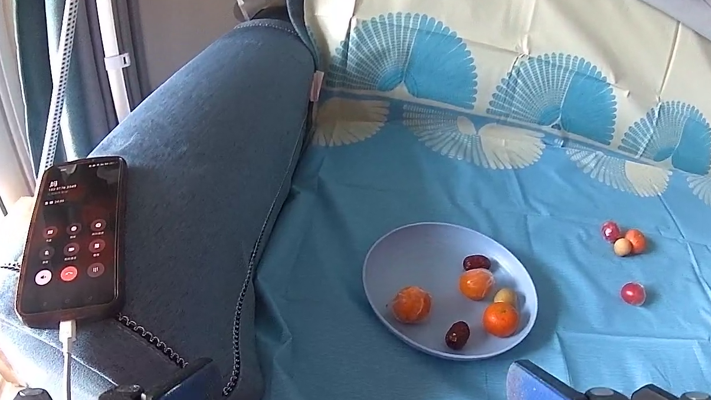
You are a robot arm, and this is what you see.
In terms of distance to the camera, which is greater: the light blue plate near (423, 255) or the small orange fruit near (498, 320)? light blue plate
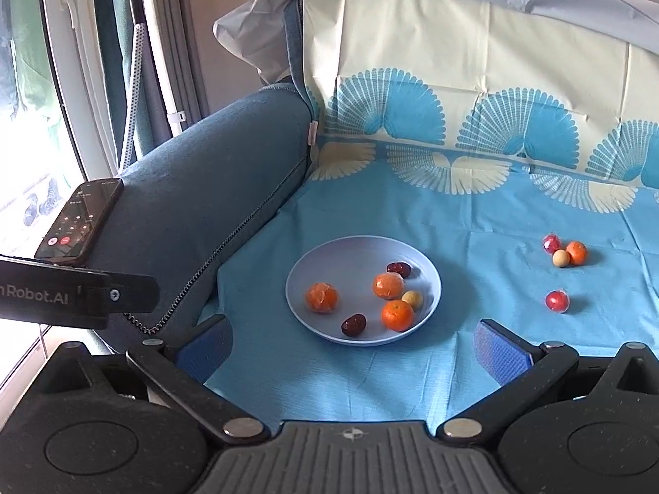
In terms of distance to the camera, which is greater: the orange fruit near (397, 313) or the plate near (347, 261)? plate
